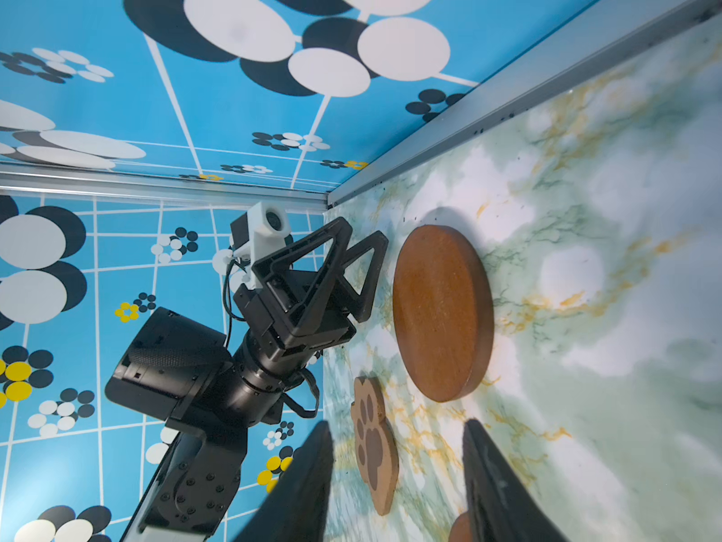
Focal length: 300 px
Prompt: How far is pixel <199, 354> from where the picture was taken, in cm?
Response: 27.0 cm, roughly.

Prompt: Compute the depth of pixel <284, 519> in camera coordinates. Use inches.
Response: About 2.5 in from the camera.

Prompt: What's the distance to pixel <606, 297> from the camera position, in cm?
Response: Estimated at 10.1 cm.

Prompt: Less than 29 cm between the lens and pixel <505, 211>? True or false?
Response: true

